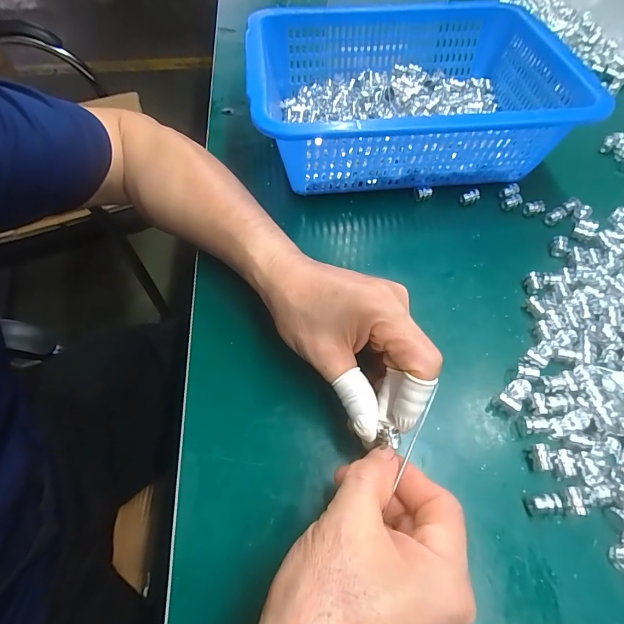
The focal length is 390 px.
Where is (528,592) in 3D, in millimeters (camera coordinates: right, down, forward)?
(123, 159, 224)

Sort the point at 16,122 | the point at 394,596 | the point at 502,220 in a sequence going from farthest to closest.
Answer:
the point at 502,220 → the point at 16,122 → the point at 394,596

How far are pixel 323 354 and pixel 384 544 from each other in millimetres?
103

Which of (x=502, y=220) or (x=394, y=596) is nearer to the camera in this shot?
(x=394, y=596)

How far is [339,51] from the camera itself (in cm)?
44.8

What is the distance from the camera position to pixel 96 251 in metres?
0.930

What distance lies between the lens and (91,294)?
988 millimetres

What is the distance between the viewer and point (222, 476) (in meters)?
0.255

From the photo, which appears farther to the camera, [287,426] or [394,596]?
[287,426]

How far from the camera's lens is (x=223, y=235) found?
28.7 cm

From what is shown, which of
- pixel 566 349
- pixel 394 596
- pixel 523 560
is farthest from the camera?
pixel 566 349

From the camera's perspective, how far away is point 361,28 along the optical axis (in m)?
0.432

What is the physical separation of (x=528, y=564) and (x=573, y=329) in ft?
0.559

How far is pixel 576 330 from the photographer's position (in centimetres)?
30.3

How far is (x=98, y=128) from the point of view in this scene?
0.314 metres

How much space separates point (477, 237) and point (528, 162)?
9.0cm

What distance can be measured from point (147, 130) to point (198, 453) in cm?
26.7

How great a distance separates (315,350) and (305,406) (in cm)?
5.7

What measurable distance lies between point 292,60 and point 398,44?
0.126 m

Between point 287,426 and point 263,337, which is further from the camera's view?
point 263,337

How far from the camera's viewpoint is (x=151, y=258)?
1.325 m

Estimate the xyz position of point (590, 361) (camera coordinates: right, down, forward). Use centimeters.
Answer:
(20.4, 3.7, 29.1)

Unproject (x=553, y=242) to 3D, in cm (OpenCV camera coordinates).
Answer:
(21.9, -6.3, 35.9)
